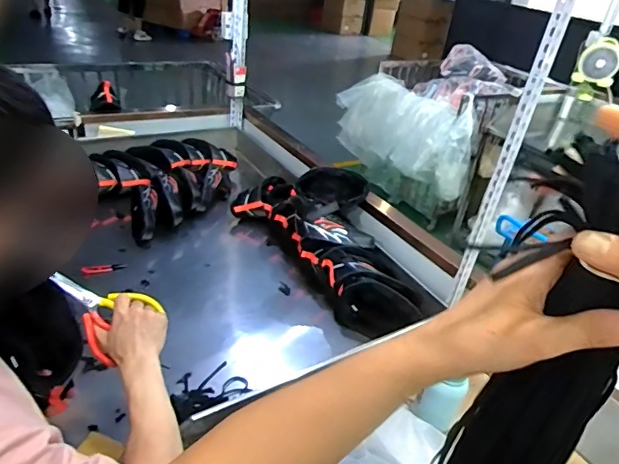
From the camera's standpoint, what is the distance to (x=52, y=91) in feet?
8.106

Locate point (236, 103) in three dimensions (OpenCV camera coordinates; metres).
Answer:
(-0.282, -0.499, 1.838)

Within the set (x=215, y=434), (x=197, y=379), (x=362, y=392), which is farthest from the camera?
(x=197, y=379)

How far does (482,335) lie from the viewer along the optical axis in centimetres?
27.6

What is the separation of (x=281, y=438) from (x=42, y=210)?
412 millimetres

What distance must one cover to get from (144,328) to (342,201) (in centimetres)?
72.7

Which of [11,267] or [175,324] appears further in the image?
[175,324]

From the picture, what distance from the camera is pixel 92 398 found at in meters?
0.860

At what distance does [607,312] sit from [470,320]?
0.233ft

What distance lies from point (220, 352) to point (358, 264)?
37.3cm

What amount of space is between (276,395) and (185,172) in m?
1.242

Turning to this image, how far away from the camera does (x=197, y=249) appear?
4.714ft

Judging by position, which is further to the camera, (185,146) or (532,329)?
(185,146)

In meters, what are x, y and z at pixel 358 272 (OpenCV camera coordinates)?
(0.115, 0.097, 1.119)

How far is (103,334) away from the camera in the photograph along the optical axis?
716mm

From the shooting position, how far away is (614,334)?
0.829 feet

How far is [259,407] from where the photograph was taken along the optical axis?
0.353m

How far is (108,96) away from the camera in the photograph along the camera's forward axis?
5.683ft

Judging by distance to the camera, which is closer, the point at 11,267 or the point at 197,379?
the point at 11,267

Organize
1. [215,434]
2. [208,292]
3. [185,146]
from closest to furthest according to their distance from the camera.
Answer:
[215,434] < [208,292] < [185,146]

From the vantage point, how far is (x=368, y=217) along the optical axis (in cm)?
130.3

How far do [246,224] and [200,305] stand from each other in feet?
1.359

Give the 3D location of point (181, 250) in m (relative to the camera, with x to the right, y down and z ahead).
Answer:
(-0.374, 0.055, 1.378)
